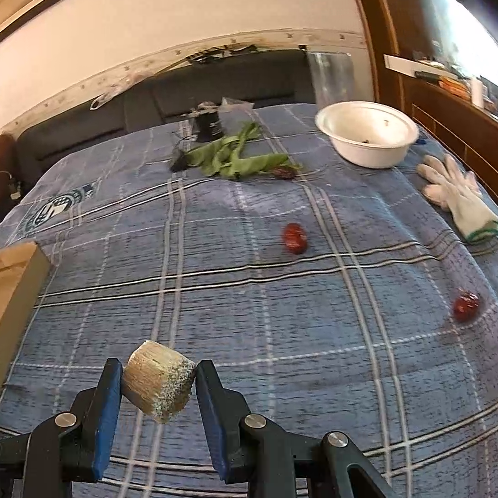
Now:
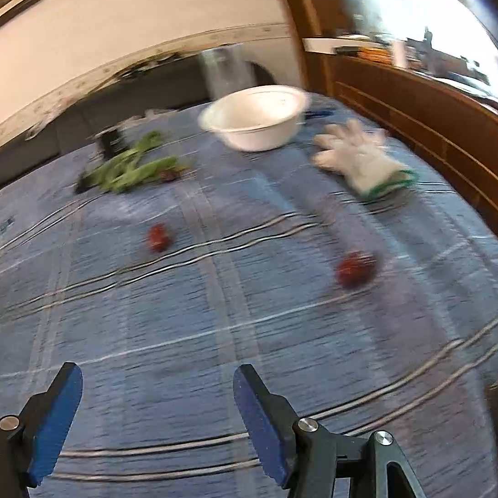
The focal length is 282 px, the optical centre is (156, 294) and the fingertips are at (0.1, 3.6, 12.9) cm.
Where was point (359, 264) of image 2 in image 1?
[470, 304]
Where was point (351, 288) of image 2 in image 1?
[460, 323]
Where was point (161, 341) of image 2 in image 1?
[312, 351]
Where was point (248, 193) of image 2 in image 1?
[373, 211]
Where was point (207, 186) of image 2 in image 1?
[332, 194]
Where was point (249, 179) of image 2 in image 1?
[370, 197]
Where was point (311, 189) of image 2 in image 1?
[428, 221]
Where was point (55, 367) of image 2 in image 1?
[186, 365]
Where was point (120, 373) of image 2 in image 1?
[270, 381]
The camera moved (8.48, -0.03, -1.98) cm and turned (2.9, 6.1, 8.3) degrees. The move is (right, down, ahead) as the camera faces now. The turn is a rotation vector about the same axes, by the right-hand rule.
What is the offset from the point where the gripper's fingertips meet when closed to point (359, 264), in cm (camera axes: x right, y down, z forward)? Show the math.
Same point in image 1: (470, 304)
Lens distortion: too large to triangulate
Depth: about 14.9 cm
Right of the camera: about 13.4 cm
Down from the camera: about -1.9 cm
From the fingertips = (right, down, depth) - fingertips = (13.4, -1.9, 14.9) - (0.1, 3.6, 12.9) = (13.3, -5.5, 2.0) cm
Is that point where the fingertips would close? no
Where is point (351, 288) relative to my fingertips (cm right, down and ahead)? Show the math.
Same point in image 1: (460, 323)
Lens distortion: too large to triangulate
Depth: about 15.5 cm
Right of the camera: about 13.0 cm
Down from the camera: about -0.4 cm
From the fingertips = (right, down, depth) - fingertips = (13.0, -0.4, 15.5) - (0.1, 3.6, 12.9) = (12.9, -4.0, 2.6) cm
Is that point where the fingertips would close? no
